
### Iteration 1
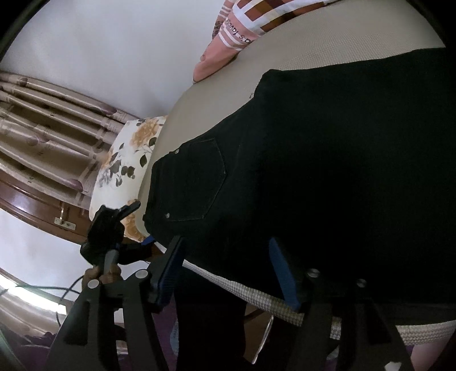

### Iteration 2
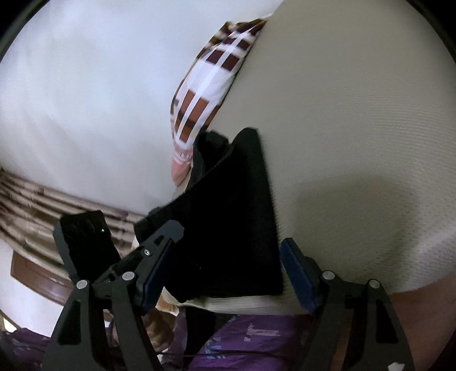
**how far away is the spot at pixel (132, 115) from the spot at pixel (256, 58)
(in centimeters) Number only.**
63.8

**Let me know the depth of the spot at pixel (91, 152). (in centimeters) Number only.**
81.0

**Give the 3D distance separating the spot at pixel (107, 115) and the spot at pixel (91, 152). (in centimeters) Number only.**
31.4

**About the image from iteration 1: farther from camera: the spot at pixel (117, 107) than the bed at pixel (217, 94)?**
Yes.

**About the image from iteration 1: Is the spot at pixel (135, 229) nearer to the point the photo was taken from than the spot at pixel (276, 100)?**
No.

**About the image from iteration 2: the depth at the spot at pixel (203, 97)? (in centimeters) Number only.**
46.0

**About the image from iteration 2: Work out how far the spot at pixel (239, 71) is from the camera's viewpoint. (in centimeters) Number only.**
40.5

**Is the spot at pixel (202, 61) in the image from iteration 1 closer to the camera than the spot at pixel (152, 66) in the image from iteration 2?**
Yes.

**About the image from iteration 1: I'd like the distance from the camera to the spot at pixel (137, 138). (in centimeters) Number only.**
75.2

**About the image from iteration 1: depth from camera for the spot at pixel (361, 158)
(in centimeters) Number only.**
9.0

